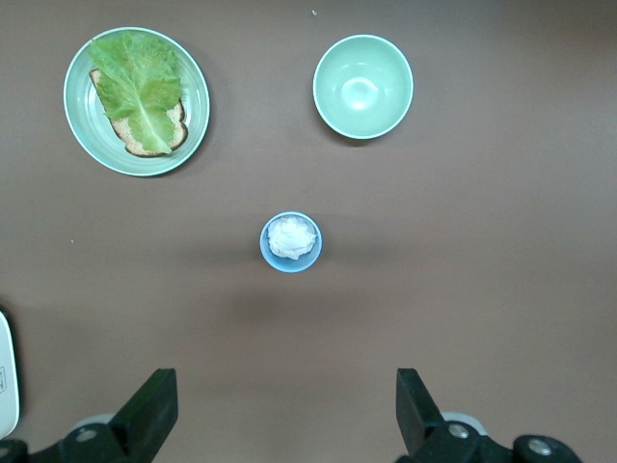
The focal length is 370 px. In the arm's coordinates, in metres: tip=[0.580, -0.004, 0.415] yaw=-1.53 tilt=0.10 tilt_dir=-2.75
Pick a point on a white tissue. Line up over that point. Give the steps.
White tissue: at (292, 235)
Going straight down, the gripper lands at: (294, 233)
Offset right in the picture ~ -0.003 m
Offset up in the picture ~ -0.003 m
Picture right, in the arm's axes = (cos(yaw), sin(yaw)) = (cos(-1.53), sin(-1.53)) = (0.041, -0.999)
Picture up, in the arm's axes = (-sin(yaw), cos(yaw)) = (0.999, 0.041)
Move = offset right * picture right + offset up * picture up = -0.003 * (0.041, -0.999) + (-0.003) * (0.999, 0.041) = (-0.003, 0.003) m
New position = tip + move = (0.580, -0.004) + (-0.003, 0.003) = (0.577, -0.001) m
Distance to move = sqrt((-0.003)**2 + 0.003**2) = 0.004 m
Lined up before the move (within 0.02 m)? 0.004 < 0.02, so yes
